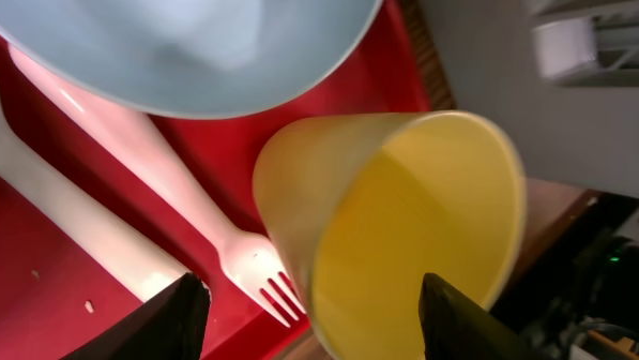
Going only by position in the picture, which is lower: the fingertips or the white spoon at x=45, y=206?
the fingertips
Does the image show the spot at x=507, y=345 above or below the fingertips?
below
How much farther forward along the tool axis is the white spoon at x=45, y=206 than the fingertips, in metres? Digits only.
0.030
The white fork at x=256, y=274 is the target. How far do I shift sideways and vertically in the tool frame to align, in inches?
1.1 left, 2.0 down
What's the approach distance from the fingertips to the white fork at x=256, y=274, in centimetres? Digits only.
6.1
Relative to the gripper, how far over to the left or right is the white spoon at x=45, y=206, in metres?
0.092 left
